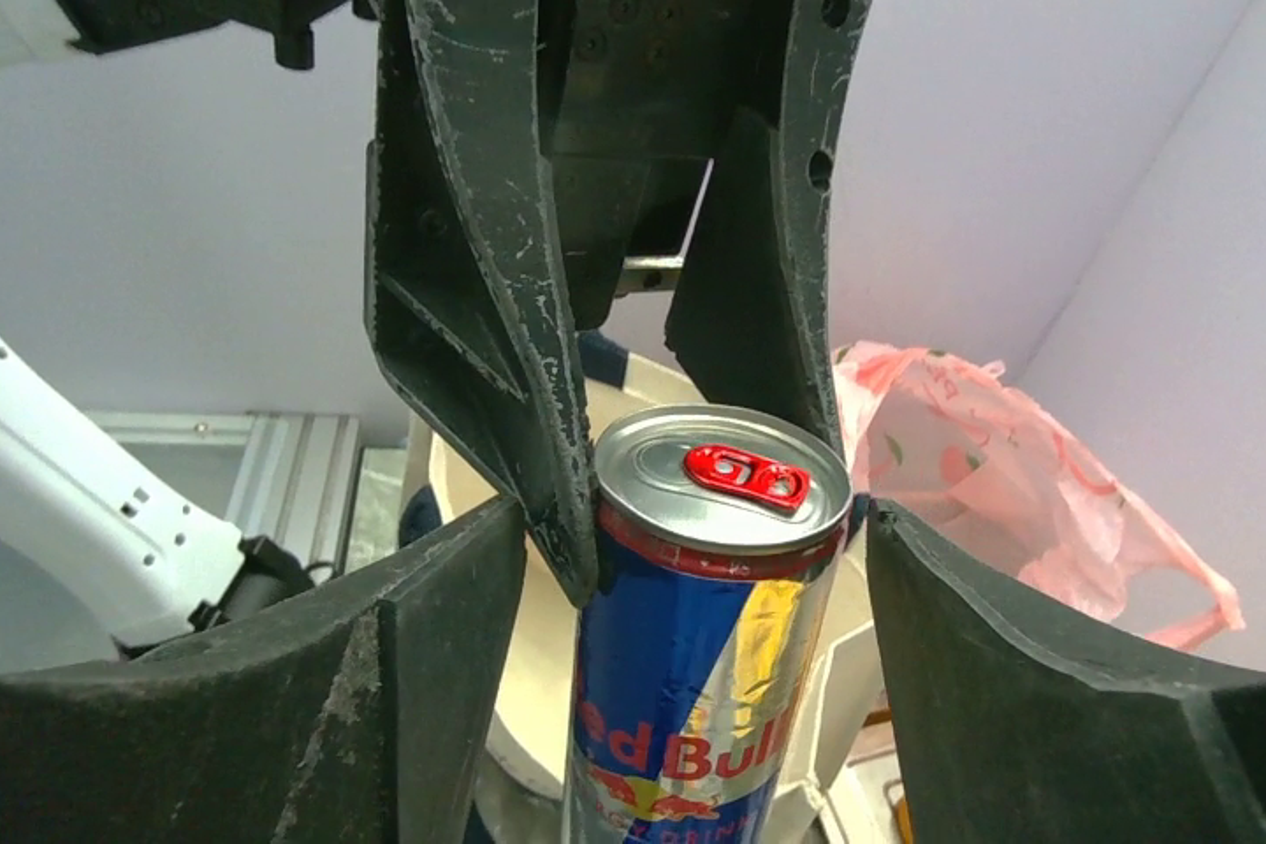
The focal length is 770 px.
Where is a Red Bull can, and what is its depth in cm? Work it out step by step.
Position in the image: (727, 491)
Opposite edges: (581, 618), (814, 640)
Size in pixels = √((814 - 581)² + (640 - 618)²) = 234 px
True size ≈ 4.4 cm
Depth = focal length × true size / size in pixels = 770 × 4.4 / 234 = 14.5 cm
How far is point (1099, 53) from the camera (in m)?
0.64
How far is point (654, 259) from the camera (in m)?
0.21
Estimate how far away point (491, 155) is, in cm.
12.7
